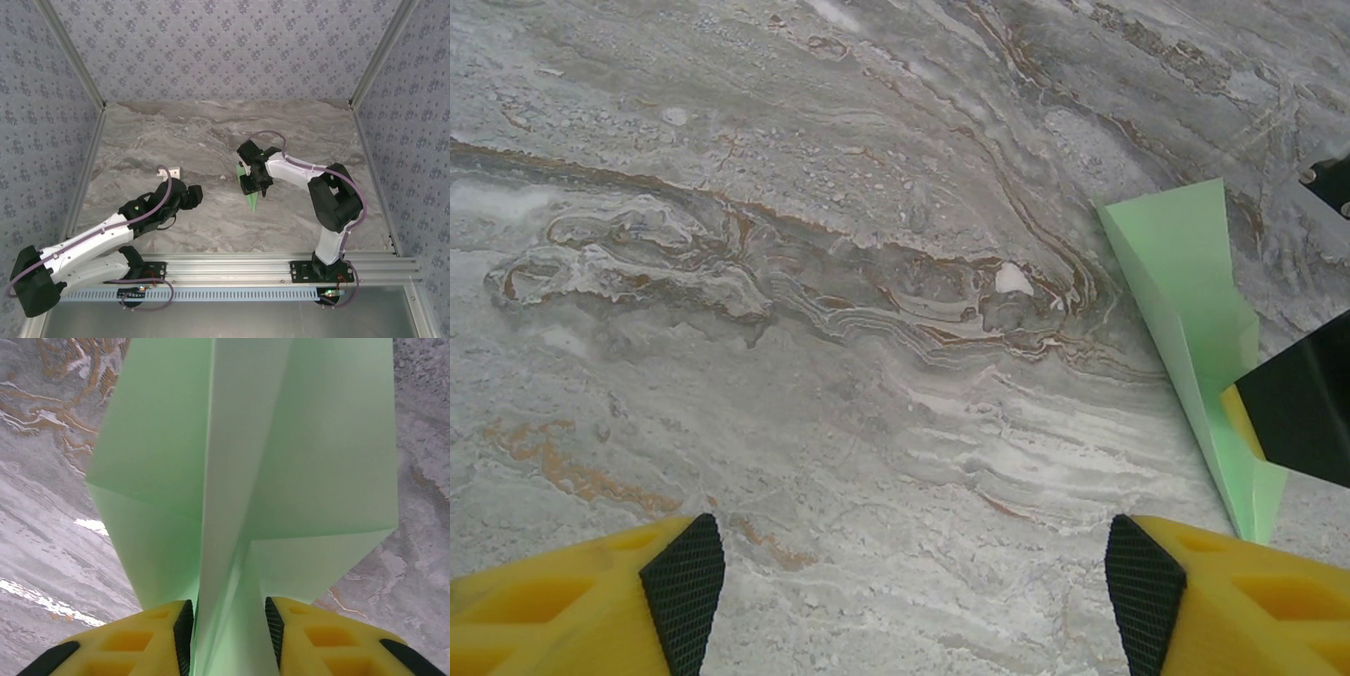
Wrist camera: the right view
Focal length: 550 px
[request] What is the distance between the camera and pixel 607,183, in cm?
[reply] ~23.4 cm
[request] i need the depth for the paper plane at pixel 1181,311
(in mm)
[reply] ~303 mm
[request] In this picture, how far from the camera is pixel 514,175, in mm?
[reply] ~223 mm
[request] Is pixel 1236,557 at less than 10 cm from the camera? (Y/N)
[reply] Y
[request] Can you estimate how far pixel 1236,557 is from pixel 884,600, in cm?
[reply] ~16.8 cm
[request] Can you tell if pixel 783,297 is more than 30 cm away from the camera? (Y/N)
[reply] N
